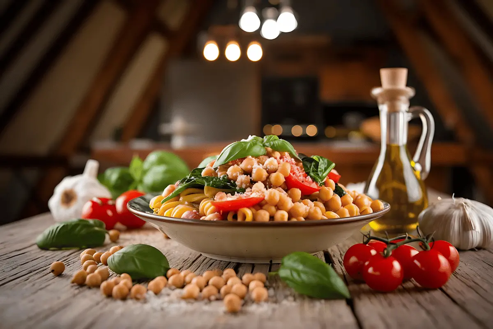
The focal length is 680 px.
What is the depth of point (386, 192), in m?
0.686
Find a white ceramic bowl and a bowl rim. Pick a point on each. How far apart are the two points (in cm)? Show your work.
White ceramic bowl: at (253, 235), depth ≈ 52.2 cm
Bowl rim: at (251, 223), depth ≈ 51.0 cm
Offset in the image plane ≈ 1.0 cm
Depth offset = 52.2 − 51.0 = 1.2 cm
Total distance = √(offset in the image plane² + depth offset²) = √(1.0² + 1.2²) = 1.6 cm
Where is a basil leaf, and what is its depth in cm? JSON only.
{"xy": [312, 276], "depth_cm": 47.9}
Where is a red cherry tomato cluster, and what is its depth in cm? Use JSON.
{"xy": [401, 263], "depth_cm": 52.5}
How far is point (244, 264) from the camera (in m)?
0.579
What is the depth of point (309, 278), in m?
0.479
